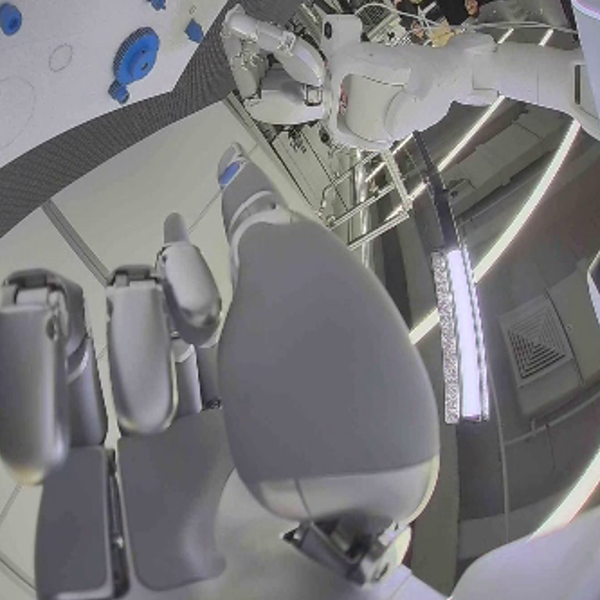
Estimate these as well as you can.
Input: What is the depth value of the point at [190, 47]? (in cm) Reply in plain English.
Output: The point at [190, 47] is at a depth of 26.6 cm.
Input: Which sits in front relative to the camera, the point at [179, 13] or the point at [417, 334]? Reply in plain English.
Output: In the comparison between the point at [179, 13] and the point at [417, 334], the closer to the camera is the point at [179, 13].
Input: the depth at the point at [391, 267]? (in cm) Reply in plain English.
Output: From where the picture was taken, the point at [391, 267] is about 323.5 cm away.
